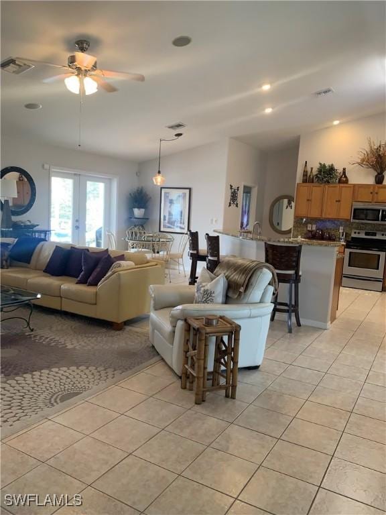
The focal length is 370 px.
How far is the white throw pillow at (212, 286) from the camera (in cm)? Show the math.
Edge pixels: (204, 267), (204, 303)
True span: about 31.6 cm
Span in the image = 303 - 267 = 36 px
Distance from the camera = focal length * true span / span in the image = 370 * 31.6 / 36 = 324.8 cm
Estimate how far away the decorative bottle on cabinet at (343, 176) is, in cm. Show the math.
Edge pixels: (343, 167), (343, 184)
True span: about 34.0 cm
Span in the image = 184 - 167 = 17 px
Distance from the camera = focal length * true span / span in the image = 370 * 34.0 / 17 = 740.0 cm
